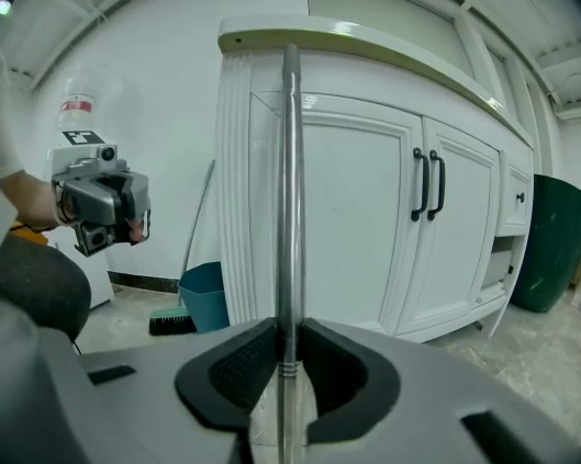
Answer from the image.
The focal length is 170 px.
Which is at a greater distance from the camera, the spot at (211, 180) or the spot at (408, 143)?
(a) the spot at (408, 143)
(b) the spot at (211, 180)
(b) the spot at (211, 180)
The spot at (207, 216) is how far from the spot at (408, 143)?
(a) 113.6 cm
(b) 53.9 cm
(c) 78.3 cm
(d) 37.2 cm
(c) 78.3 cm
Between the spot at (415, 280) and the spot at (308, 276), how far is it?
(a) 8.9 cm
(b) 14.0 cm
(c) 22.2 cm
(c) 22.2 cm
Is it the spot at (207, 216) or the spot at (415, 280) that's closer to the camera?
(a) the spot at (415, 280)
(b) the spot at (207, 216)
(a) the spot at (415, 280)
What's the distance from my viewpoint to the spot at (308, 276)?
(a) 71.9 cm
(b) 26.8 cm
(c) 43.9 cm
(b) 26.8 cm
